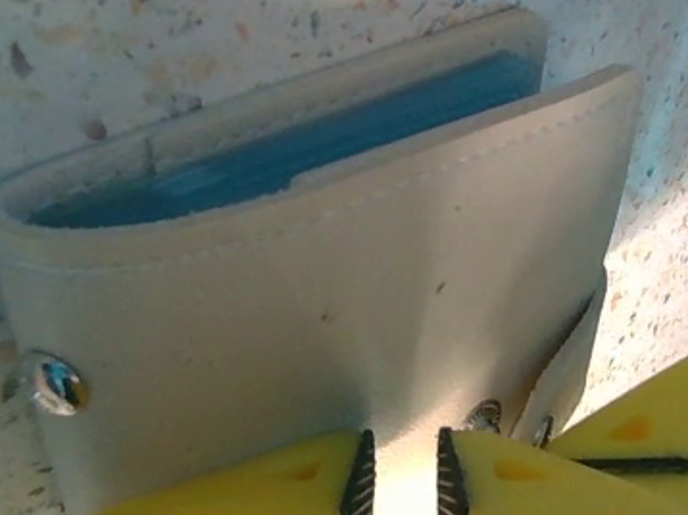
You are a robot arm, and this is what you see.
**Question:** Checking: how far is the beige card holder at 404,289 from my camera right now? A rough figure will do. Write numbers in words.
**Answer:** Eight centimetres.

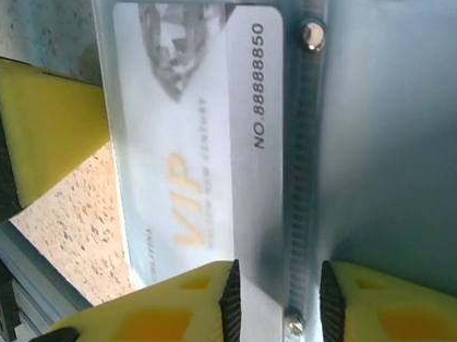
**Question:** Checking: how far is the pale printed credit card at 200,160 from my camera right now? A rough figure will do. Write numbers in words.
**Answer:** Ten centimetres.

